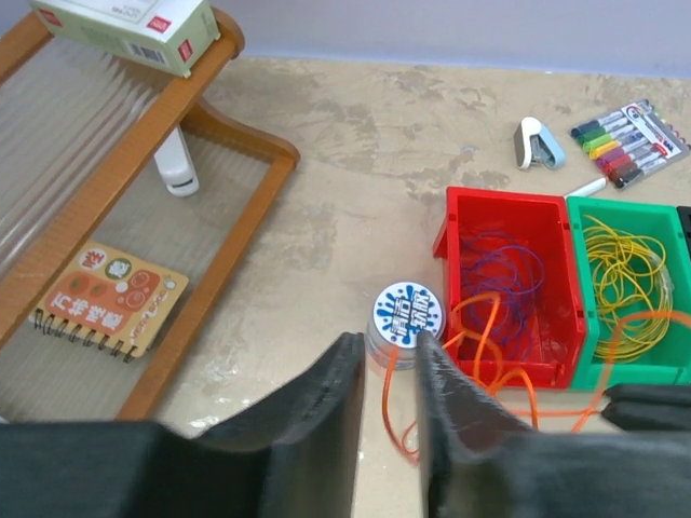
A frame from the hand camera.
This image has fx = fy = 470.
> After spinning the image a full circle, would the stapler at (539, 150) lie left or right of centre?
right
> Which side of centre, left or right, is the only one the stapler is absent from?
left
